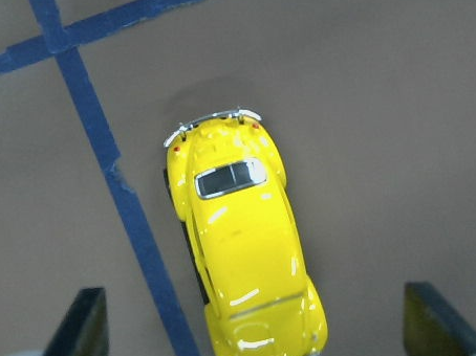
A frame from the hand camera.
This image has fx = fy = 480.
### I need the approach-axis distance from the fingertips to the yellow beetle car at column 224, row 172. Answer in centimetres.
2.8 cm

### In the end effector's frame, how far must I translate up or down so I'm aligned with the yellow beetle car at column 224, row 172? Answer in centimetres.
3.7 cm up

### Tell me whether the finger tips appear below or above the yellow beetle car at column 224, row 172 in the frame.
below

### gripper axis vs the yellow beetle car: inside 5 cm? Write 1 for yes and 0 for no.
1

